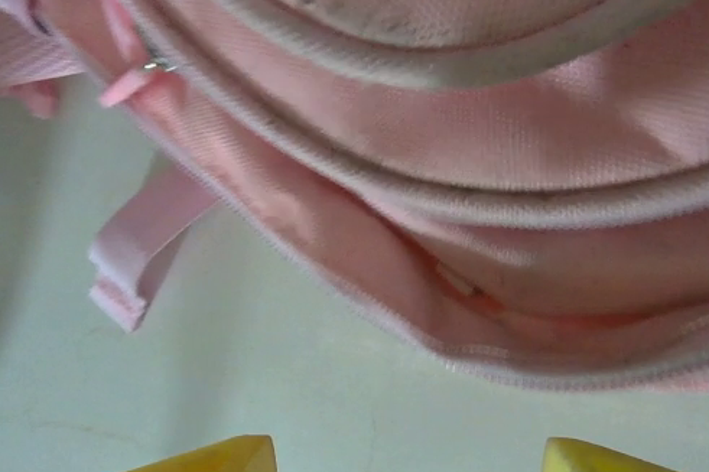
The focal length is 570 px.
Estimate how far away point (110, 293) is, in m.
0.233
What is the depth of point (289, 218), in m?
0.128
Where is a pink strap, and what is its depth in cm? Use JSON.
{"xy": [137, 256], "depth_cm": 21.8}
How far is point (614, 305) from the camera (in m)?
0.113
